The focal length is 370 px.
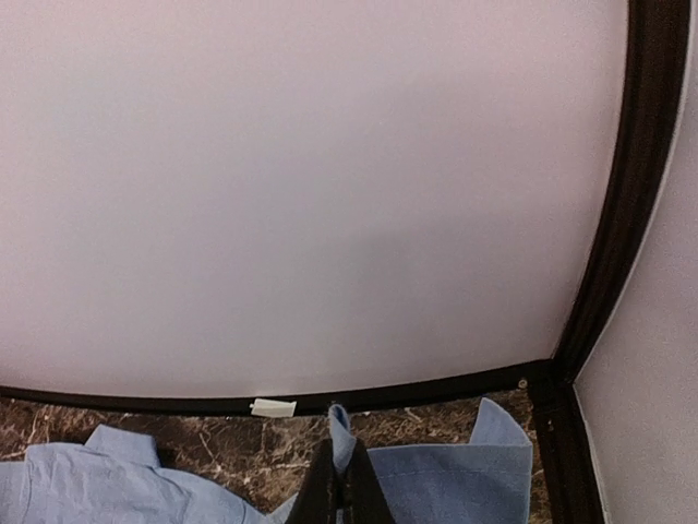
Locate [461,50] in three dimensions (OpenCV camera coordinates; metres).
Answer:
(0.070, -0.122, 0.183)

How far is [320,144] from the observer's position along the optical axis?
9.11 inches

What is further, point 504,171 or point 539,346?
point 539,346

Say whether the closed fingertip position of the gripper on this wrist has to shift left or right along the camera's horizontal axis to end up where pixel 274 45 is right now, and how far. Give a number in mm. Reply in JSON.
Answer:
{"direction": "left", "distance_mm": 37}

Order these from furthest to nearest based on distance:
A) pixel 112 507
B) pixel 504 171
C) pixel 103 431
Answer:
pixel 103 431, pixel 112 507, pixel 504 171

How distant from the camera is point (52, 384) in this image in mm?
544

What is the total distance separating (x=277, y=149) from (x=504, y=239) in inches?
7.41

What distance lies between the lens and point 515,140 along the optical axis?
0.221 meters

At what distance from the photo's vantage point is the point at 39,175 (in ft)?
0.787

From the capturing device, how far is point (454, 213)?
26.7cm

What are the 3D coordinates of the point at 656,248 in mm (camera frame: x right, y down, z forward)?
(244, -11, 216)

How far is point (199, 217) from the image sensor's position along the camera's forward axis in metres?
0.274

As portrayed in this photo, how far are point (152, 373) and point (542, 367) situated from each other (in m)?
0.513

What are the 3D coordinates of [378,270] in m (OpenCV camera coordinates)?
(0.033, 0.006, 0.308)

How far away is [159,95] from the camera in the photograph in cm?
20.4

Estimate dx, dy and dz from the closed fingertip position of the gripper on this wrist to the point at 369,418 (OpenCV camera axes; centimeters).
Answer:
(3.4, 12.8, 31.1)

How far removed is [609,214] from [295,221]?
0.248 m

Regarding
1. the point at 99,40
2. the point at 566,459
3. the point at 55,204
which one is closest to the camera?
the point at 99,40

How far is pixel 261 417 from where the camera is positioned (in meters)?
0.447

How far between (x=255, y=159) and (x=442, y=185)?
12.9 centimetres

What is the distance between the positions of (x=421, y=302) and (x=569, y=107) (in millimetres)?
210

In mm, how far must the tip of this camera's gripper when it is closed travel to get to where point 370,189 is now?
192

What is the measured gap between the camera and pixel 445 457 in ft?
0.356

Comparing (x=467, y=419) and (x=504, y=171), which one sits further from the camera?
(x=467, y=419)

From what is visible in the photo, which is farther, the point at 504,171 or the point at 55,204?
the point at 55,204

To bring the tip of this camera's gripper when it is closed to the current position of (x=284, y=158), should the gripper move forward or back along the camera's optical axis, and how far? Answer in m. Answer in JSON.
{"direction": "forward", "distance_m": 0.145}

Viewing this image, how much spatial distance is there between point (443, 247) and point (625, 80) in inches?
7.45
